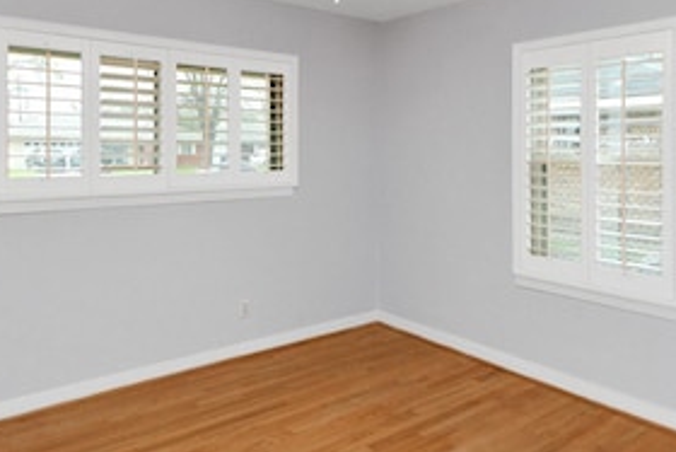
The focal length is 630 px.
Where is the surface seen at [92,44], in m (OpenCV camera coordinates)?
(-1.40, -1.05, 3.52)

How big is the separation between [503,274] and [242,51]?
226 centimetres

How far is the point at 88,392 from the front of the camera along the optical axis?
3782mm

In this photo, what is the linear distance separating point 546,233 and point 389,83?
69.7 inches

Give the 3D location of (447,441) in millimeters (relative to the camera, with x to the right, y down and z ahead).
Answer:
(538, 1014, 3231)

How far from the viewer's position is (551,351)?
3.90 metres

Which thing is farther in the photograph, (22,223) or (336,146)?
(336,146)

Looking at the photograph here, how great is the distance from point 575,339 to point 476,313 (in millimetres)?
757

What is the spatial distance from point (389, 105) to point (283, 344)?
1.96m

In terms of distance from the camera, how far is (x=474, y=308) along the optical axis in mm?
4380

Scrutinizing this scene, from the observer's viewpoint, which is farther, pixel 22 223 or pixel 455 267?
pixel 455 267

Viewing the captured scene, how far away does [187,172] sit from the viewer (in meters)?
4.01

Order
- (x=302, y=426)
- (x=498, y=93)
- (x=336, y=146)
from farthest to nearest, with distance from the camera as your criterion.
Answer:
(x=336, y=146)
(x=498, y=93)
(x=302, y=426)

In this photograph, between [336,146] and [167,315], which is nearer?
[167,315]

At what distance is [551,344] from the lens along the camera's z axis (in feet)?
12.8

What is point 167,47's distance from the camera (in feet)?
12.5

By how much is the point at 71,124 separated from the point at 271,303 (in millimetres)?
1826

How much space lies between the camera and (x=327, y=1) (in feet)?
13.9

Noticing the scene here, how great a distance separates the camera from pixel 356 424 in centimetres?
342

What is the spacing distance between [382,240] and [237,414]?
199cm

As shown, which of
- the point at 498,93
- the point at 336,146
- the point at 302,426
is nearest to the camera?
the point at 302,426

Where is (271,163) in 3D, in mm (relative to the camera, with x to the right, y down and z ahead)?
(-467, -469, 4450)

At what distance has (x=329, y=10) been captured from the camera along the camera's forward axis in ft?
14.8
